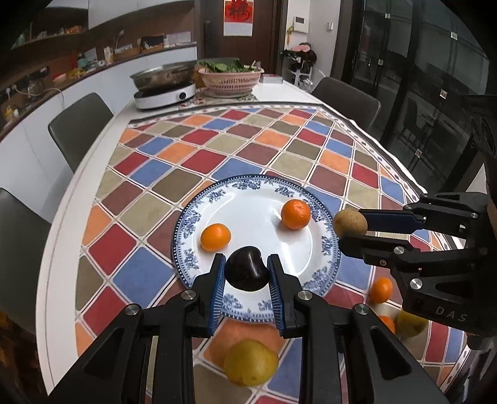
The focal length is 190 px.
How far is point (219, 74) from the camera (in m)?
0.498
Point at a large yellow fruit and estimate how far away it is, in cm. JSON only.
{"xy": [251, 364], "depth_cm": 11.5}
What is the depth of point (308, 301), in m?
0.072
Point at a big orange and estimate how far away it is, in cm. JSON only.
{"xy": [295, 212], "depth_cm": 23.2}
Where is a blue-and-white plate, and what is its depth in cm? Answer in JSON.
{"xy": [247, 204], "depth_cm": 27.4}
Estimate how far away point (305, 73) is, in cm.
158.2
